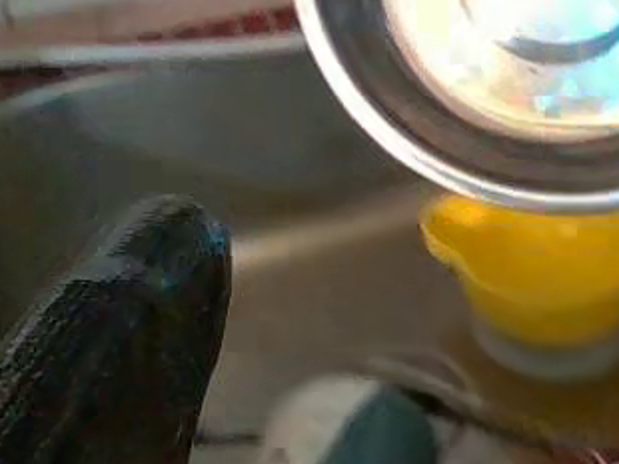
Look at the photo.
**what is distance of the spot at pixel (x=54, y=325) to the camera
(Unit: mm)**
The spot at pixel (x=54, y=325) sits about 74 mm away.

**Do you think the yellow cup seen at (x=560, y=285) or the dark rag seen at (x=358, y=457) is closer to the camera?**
the dark rag

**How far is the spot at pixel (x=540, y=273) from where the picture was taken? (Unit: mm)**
Somewhere near 401 mm.

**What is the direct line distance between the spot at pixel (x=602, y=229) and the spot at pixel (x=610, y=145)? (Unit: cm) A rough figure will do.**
The distance is about 21 cm.

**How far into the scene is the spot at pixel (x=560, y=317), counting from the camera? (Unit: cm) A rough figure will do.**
Maybe 38 cm.

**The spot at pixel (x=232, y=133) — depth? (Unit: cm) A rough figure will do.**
Close to 47 cm.

